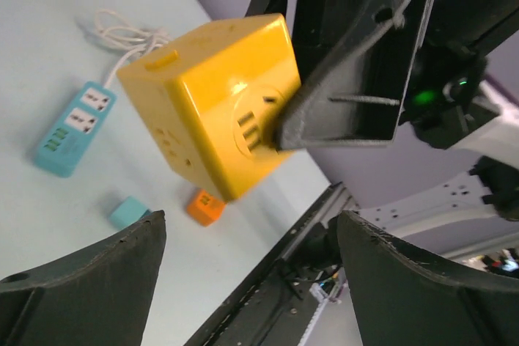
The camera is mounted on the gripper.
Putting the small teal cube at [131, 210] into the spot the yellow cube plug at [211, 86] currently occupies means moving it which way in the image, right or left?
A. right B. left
A
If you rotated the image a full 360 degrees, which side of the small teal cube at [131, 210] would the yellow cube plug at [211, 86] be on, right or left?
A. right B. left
A
